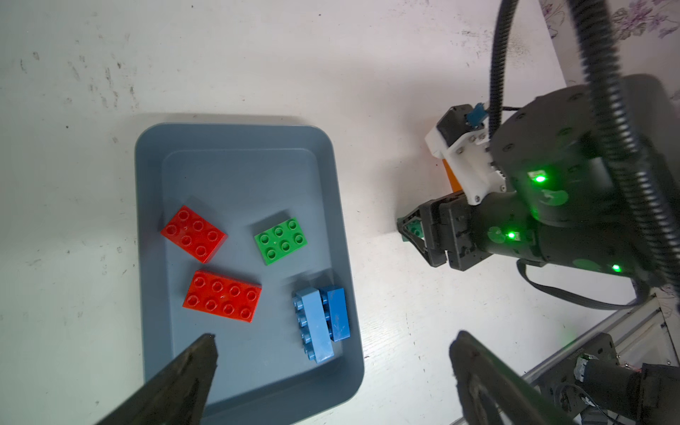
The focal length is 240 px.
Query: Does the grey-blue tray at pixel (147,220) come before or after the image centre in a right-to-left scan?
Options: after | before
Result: after
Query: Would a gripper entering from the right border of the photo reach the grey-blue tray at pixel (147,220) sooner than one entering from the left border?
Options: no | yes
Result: no
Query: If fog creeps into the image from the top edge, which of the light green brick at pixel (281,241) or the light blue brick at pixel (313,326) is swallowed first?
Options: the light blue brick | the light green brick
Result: the light green brick
